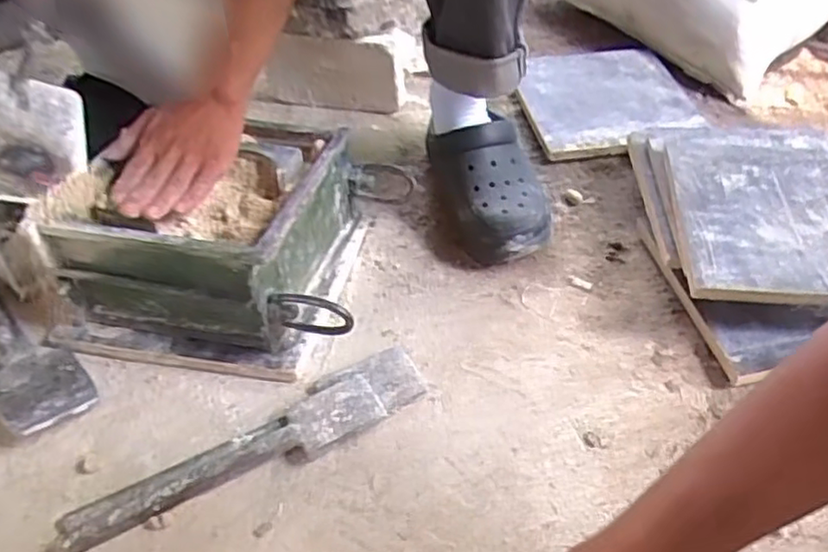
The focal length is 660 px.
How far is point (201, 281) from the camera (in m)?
0.61
